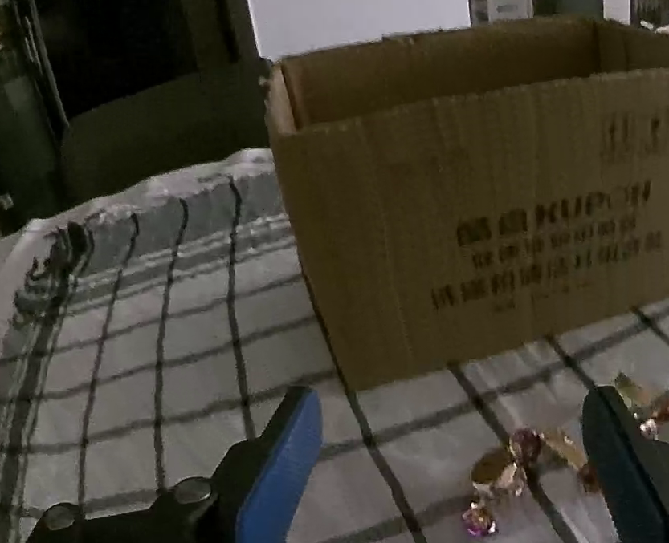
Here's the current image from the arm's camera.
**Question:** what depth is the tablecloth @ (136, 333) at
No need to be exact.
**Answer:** 37 centimeters

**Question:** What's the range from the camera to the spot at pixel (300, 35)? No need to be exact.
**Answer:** 124 centimeters

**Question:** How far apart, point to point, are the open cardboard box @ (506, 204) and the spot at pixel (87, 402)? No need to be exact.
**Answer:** 30 centimeters

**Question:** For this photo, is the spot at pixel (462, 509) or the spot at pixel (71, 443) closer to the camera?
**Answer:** the spot at pixel (462, 509)

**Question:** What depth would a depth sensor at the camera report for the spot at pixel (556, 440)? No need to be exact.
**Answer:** 21 centimeters

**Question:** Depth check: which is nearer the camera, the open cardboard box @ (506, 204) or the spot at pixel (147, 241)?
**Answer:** the open cardboard box @ (506, 204)

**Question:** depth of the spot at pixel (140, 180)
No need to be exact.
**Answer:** 68 centimeters

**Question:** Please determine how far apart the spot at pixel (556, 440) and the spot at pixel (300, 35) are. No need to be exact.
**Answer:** 128 centimeters

